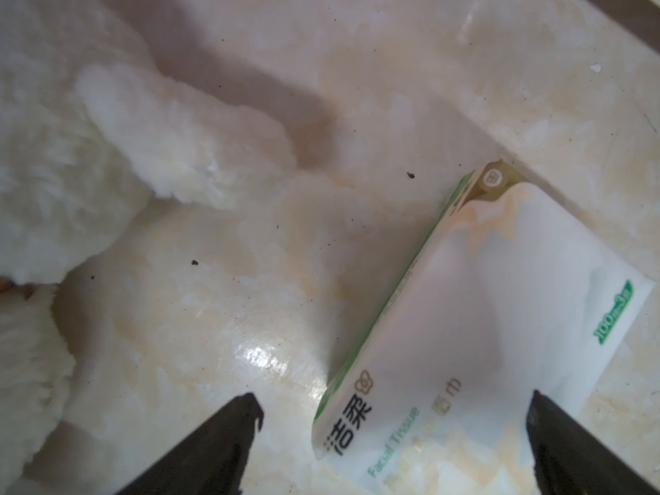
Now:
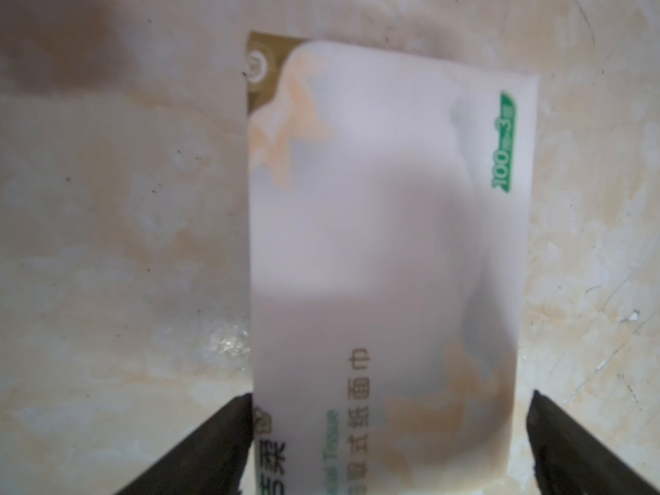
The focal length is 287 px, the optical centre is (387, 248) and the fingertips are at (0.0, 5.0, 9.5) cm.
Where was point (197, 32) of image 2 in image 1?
[383, 142]
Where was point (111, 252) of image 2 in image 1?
[290, 282]
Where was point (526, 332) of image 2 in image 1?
[592, 417]
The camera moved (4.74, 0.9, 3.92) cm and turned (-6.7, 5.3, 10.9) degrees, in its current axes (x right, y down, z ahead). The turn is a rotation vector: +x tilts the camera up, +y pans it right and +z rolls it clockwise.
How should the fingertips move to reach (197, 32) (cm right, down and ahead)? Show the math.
Same point in image 1: (383, 142)
Lens distortion: small
Without the rotation = (383, 142) rotated by (6.7, -5.3, -10.9) degrees = (331, 106)
Parallax in x = 331 − 197 = 134 px
Pixels from centre = 331 − 387 = -56 px
Depth = (focal length × move right − pixels from centre × move ahead) ÷ parallax = (287 × 4.74 − (-56) × 3.92) ÷ 134 = (1360.38 − (-219.52)) ÷ 134 = 1579.9 ÷ 134 = 11.8 cm
Right of the camera ≈ -7.9 cm
Down from the camera ≈ -8.4 cm
Offset = (right, down, depth) − fingertips = (-7.9, -8.4, 11.8) − (0.0, 5.0, 9.5) = (-7.9, -13.4, 2.3) cm
Between the fingers? no
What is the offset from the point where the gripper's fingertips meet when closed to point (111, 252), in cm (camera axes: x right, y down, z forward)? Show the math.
Same point in image 1: (290, 282)
Lens distortion: small
Without the rotation = (290, 282) rotated by (6.7, -5.3, -10.9) degrees = (266, 270)
Parallax in x = 266 − 111 = 155 px
Pixels from centre = 266 − 387 = -121 px
Depth = (focal length × move right − pixels from centre × move ahead) ÷ parallax = (287 × 4.74 − (-121) × 3.92) ÷ 155 = (1360.38 − (-474.32)) ÷ 155 = 1834.7 ÷ 155 = 11.8 cm
Right of the camera = (x − centre x) × depth ÷ focal length = (111 − 387) × 11.8 ÷ 287 = -11.3 cm
Down from the camera = (y − centre y) × depth ÷ focal length = (252 − 248) × 11.8 ÷ 287 = 0.2 cm
Offset = (right, down, depth) − fingertips = (-11.3, 0.2, 11.8) − (0.0, 5.0, 9.5) = (-11.3, -4.8, 2.3) cm
Between the fingers? no
